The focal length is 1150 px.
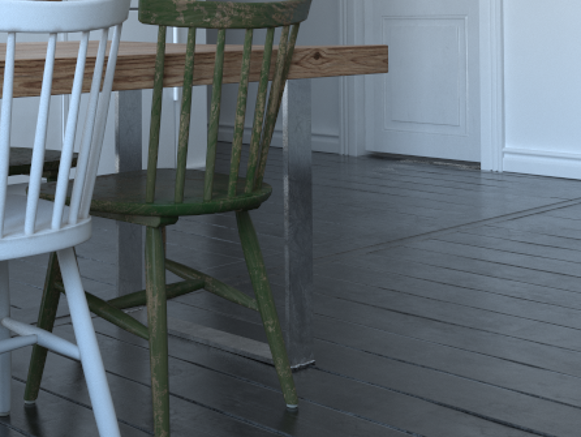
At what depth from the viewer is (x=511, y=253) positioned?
3912 millimetres

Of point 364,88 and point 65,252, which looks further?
point 364,88

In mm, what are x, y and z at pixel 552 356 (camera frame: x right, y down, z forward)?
(594, 303, 2786)

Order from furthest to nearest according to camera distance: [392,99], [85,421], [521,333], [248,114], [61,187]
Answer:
[248,114]
[392,99]
[521,333]
[85,421]
[61,187]

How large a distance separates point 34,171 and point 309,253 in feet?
3.21

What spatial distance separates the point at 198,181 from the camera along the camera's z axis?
2401mm

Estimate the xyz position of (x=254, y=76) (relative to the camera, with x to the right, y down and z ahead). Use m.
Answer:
(-0.07, -0.28, 2.26)

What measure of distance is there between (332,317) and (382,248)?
899 mm

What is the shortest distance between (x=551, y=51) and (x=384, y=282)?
8.17ft

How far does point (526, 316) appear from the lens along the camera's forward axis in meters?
3.14

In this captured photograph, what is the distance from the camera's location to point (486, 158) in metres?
5.87

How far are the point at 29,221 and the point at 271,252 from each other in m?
2.10

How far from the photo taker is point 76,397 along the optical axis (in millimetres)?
2461

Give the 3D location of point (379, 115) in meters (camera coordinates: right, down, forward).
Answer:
(0.49, -0.56, 6.39)

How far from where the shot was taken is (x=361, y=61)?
250 centimetres

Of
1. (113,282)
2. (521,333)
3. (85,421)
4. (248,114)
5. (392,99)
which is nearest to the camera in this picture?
(85,421)

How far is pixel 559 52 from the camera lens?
5541mm

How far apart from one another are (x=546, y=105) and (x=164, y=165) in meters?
1.92

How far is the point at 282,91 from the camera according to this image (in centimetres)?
232

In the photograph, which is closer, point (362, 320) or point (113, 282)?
point (362, 320)

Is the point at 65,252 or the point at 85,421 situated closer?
the point at 65,252

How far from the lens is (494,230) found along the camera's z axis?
4.30 metres

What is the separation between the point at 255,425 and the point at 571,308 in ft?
3.99
